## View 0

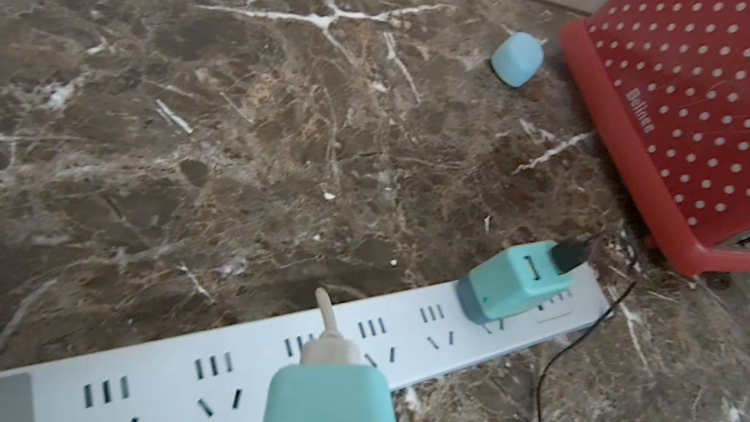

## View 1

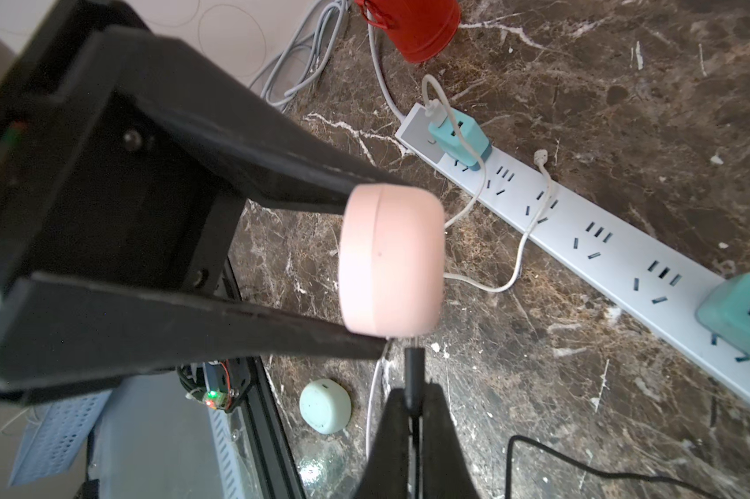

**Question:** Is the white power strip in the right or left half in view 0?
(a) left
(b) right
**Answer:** (a)

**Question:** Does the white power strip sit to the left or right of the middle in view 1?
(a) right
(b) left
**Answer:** (a)

